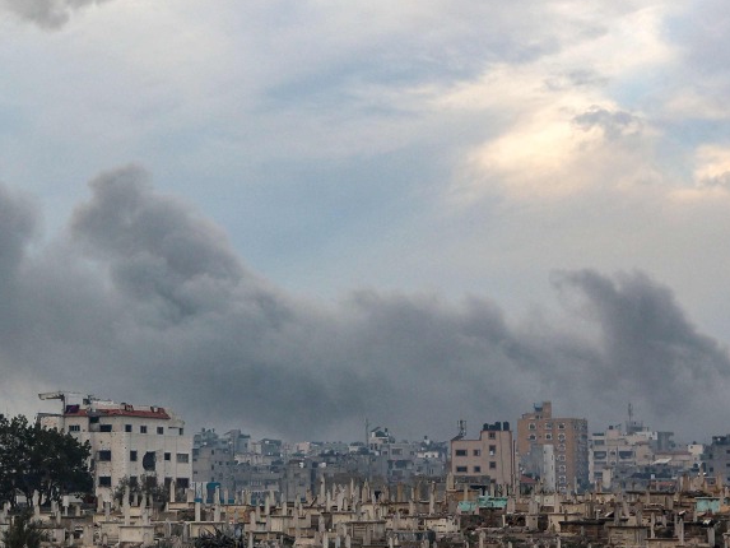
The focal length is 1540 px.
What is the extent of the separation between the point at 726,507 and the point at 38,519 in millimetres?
26094

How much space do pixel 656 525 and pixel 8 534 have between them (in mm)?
20952

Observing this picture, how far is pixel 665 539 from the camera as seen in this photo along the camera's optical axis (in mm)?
42589

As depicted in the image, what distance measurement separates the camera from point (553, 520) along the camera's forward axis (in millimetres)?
54602

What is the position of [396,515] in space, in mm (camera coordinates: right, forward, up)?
(1298, 64080, -9995)

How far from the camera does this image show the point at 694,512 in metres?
57.3

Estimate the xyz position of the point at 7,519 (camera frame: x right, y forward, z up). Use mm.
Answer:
(-13152, 55773, -9035)

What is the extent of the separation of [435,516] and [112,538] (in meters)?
15.4

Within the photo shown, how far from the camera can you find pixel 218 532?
5337 centimetres

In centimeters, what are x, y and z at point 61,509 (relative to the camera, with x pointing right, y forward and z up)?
(-1358, 6820, -1055)

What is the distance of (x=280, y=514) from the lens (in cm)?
6374

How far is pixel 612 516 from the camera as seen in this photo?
5511 centimetres

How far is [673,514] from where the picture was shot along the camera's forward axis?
184ft

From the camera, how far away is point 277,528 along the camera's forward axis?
5602cm

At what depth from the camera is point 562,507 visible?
6518 centimetres
